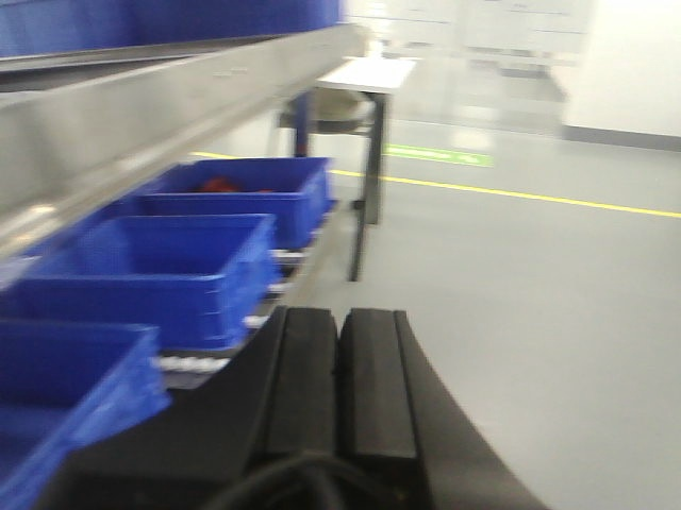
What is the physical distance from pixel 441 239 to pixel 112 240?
5.208ft

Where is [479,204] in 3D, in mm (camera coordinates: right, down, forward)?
(796, -140, 2763)

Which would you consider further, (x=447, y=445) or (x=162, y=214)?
(x=162, y=214)

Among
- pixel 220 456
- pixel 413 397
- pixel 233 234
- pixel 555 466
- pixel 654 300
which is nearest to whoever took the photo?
pixel 220 456

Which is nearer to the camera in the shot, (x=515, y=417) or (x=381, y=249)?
(x=515, y=417)

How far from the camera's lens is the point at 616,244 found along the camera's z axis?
2.392 m

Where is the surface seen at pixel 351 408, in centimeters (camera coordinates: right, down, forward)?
(0.4, 2.9, 8.7)

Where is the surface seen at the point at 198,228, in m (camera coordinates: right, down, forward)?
(-0.265, -0.004, 1.077)

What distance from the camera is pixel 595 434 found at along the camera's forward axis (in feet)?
4.455

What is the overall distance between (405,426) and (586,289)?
218.4 centimetres

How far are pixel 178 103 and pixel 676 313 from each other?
197.7 centimetres

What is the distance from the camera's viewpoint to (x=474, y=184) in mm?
3042

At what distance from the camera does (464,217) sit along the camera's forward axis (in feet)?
8.537

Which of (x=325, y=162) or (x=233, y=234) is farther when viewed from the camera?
(x=325, y=162)

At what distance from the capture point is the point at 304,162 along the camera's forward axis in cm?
140.8

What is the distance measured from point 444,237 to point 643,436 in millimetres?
1165

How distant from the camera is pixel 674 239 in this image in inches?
97.91

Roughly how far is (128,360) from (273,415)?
31.88 inches

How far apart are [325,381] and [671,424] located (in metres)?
1.670

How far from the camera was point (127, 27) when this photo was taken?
985 mm

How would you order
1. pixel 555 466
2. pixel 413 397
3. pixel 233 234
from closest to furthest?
1. pixel 413 397
2. pixel 233 234
3. pixel 555 466

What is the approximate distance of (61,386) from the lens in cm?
90.3

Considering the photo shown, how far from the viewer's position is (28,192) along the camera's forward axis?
39.9 centimetres
